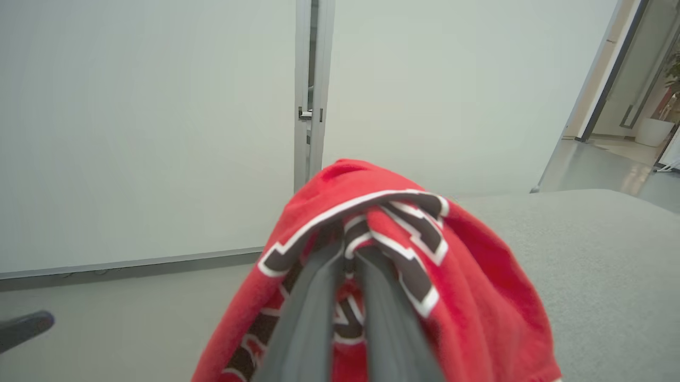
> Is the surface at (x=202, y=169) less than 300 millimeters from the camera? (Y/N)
N
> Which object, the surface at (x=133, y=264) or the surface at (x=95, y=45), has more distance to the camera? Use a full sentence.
Comparing the surface at (x=95, y=45) and the surface at (x=133, y=264), the more distant object is the surface at (x=133, y=264).
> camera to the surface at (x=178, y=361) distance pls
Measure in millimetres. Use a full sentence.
The z-distance from the camera to the surface at (x=178, y=361) is 543 millimeters.
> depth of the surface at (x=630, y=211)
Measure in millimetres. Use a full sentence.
The surface at (x=630, y=211) lies at roughly 613 millimeters from the camera.
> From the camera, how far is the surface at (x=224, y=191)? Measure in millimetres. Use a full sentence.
The distance between the lens and the surface at (x=224, y=191) is 696 millimeters.
